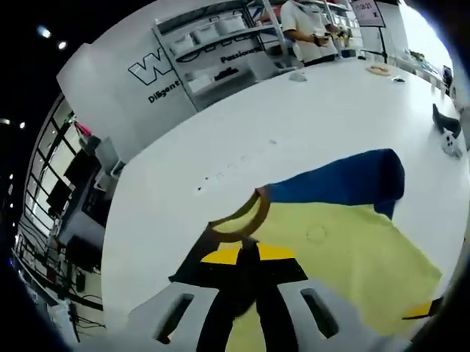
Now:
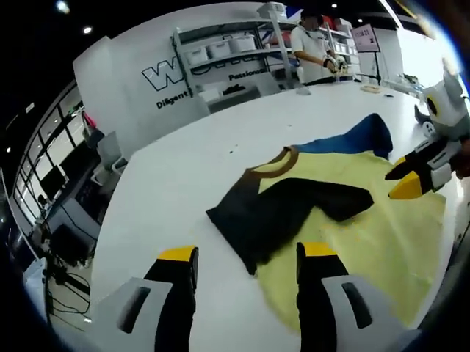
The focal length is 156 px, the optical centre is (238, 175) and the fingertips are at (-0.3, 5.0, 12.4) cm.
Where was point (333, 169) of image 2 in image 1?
[310, 233]
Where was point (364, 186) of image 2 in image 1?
[342, 268]
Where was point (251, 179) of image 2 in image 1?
[211, 240]
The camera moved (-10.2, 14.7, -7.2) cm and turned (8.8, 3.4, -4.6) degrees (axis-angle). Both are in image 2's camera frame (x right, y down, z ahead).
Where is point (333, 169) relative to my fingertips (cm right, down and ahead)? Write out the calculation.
Match in image 1: (310, 233)
Lens distortion: too large to triangulate
Depth ≈ 27.4 cm
Right of the camera ≈ 19.1 cm
Down from the camera ≈ -1.4 cm
From the fingertips = (right, down, depth) − fingertips = (19.1, -1.4, 27.4) − (-0.3, 5.0, 12.4) = (19.4, -6.4, 15.0) cm
Would the fingertips close on that exact spot? no
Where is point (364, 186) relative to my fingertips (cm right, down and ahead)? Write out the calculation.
Match in image 1: (342, 268)
Lens distortion: too large to triangulate
Depth ≈ 21.5 cm
Right of the camera ≈ 22.9 cm
Down from the camera ≈ 2.0 cm
From the fingertips = (right, down, depth) − fingertips = (22.9, 2.0, 21.5) − (-0.3, 5.0, 12.4) = (23.2, -3.0, 9.1) cm
Would the fingertips close on that exact spot? no
